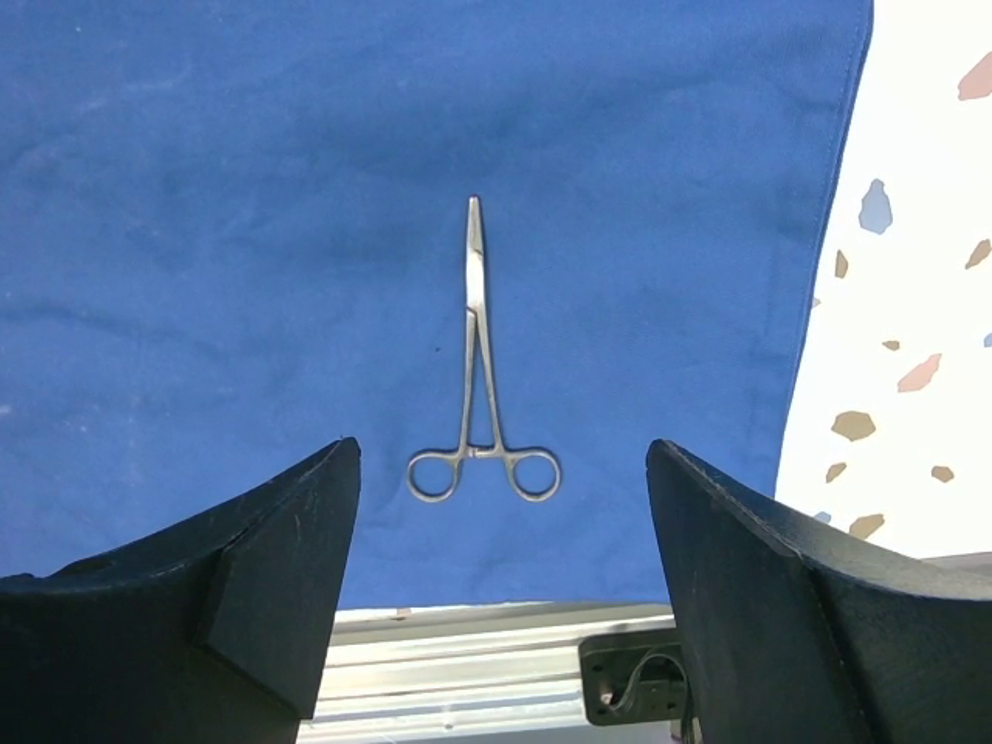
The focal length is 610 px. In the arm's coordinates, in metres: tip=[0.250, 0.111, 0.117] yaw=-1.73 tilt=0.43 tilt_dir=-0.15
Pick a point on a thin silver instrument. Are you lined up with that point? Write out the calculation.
Thin silver instrument: pixel (476, 324)
Spot straight below the gripper: (507, 315)
Gap right in the picture: about -0.013 m
Gap up in the picture: about -0.004 m
Picture right, in the arm's axes = (cos(yaw), sin(yaw)) = (cos(-1.73), sin(-1.73)) = (-0.159, -0.987)
Picture up, in the arm's axes = (-sin(yaw), cos(yaw)) = (0.987, -0.159)
Move = gap right * picture right + gap up * picture up = -0.013 * (-0.159, -0.987) + (-0.004) * (0.987, -0.159) = (-0.002, 0.013) m
New position = tip + move = (0.250, 0.111) + (-0.002, 0.013) = (0.248, 0.124) m
Length of the move = sqrt((-0.002)^2 + 0.013^2) = 0.013 m
Lined up (within 0.02 m)? 0.013 < 0.02, so yes
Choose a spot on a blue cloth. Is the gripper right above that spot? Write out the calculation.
Blue cloth: pixel (239, 179)
Spot straight below the gripper: (507, 315)
Gap right in the picture: about -0.094 m
Gap up in the picture: about 0.054 m
Picture right, in the arm's axes = (cos(yaw), sin(yaw)) = (cos(-1.73), sin(-1.73)) = (-0.159, -0.987)
Picture up, in the arm's axes = (-sin(yaw), cos(yaw)) = (0.987, -0.159)
Move = gap right * picture right + gap up * picture up = -0.094 * (-0.159, -0.987) + 0.054 * (0.987, -0.159) = (0.068, 0.084) m
New position = tip + move = (0.250, 0.111) + (0.068, 0.084) = (0.318, 0.195) m
Length of the move = sqrt(0.068^2 + 0.084^2) = 0.108 m
Lined up (within 0.02 m)? 0.108 >= 0.02, so no
